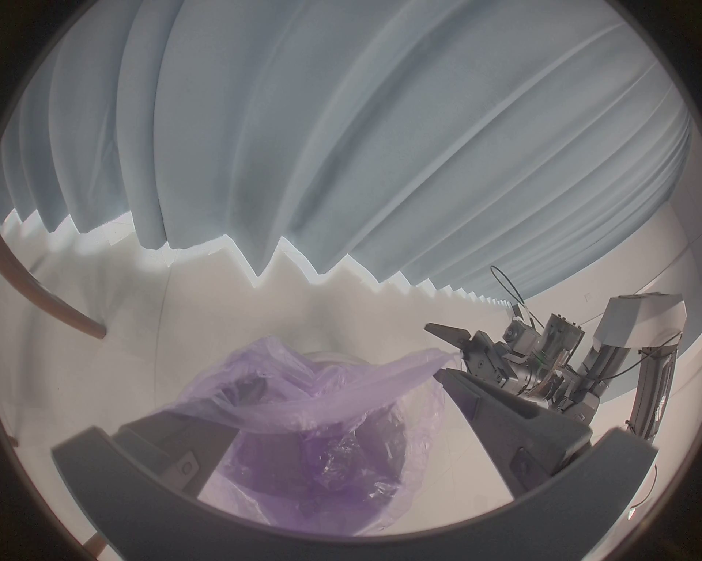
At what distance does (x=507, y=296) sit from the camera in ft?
4.564

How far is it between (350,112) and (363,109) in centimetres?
2.8

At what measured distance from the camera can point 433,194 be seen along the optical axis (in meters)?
0.392

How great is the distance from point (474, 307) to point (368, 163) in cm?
116.4

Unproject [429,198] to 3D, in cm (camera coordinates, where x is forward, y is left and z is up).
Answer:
(40.1, -18.2, 19.2)

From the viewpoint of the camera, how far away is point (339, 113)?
16.8 centimetres

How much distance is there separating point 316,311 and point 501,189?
526 millimetres

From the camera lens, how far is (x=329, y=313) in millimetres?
501

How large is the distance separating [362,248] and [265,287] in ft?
0.973

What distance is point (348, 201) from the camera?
1.171 feet

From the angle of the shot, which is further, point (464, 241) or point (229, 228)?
point (464, 241)

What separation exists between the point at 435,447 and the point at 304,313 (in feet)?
2.012

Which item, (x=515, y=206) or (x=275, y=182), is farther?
(x=515, y=206)

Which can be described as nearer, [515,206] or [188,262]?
[188,262]

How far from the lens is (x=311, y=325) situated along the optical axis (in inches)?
18.01

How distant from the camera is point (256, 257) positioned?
368 millimetres

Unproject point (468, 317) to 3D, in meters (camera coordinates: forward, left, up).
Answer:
(0.977, -0.677, -0.211)

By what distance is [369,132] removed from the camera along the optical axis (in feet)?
0.869

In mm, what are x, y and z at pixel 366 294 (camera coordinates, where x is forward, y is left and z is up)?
(607, -51, -42)

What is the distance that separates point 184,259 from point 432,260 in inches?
27.90

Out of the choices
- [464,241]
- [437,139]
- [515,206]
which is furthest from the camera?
[464,241]

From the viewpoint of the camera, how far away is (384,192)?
0.316m

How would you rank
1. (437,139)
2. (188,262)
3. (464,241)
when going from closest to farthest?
(437,139) → (188,262) → (464,241)
